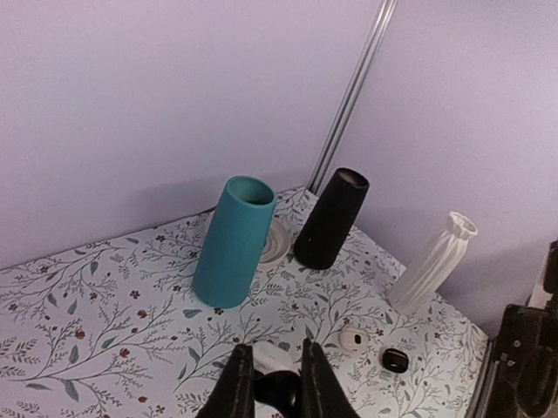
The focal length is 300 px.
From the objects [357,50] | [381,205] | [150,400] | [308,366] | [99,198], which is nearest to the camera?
[308,366]

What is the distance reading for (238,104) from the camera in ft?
1.825

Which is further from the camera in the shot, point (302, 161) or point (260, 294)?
point (302, 161)

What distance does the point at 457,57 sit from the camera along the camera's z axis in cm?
57.2

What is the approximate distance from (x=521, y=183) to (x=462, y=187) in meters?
0.156

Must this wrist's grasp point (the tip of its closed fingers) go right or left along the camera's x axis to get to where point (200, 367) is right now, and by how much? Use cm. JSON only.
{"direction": "left", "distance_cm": 10.9}

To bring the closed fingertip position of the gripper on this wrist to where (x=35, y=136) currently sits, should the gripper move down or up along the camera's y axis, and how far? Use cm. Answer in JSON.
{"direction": "up", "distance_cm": 14.8}

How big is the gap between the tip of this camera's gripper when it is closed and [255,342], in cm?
38.3

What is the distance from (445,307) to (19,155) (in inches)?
36.33

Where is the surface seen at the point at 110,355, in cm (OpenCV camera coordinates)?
(-23.4, 21.3, 33.8)

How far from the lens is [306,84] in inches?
25.92

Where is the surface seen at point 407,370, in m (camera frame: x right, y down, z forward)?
(0.246, 0.311, 0.463)

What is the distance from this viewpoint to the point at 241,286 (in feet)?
1.481

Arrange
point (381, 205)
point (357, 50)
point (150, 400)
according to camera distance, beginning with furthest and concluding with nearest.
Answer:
point (381, 205)
point (357, 50)
point (150, 400)

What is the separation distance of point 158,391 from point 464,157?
0.778m

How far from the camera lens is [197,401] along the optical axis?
331mm

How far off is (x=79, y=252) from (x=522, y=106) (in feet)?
3.181

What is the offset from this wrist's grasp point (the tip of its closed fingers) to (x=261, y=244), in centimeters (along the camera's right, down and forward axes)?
(-2.1, 0.4, 32.4)

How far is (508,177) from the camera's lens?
553 mm

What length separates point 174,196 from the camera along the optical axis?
0.580m

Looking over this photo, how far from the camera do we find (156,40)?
0.369m

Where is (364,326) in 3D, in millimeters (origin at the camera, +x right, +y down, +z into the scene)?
(170, 237, 529)

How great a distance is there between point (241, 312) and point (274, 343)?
0.078m

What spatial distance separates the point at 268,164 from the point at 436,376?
619 mm

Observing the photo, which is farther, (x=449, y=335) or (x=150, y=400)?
(x=449, y=335)

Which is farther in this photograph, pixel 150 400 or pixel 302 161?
pixel 302 161

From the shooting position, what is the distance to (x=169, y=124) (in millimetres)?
476
